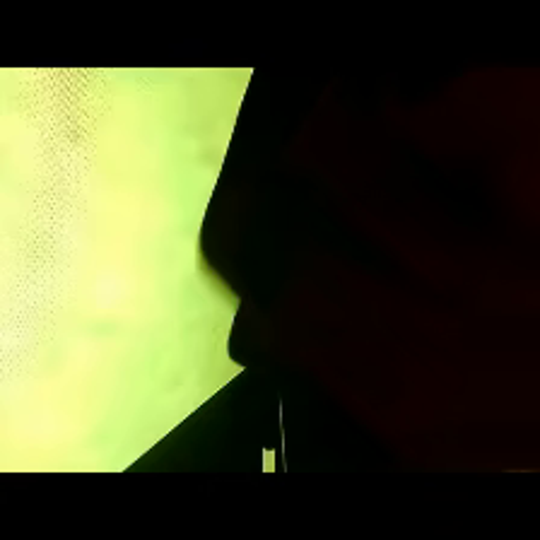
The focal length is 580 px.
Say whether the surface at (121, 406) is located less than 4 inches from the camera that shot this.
No.
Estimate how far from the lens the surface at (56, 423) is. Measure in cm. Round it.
17
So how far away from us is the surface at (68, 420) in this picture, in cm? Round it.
17
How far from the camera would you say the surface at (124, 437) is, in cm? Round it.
18
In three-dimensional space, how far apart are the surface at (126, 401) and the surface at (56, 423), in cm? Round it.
2
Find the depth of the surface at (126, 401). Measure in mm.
178
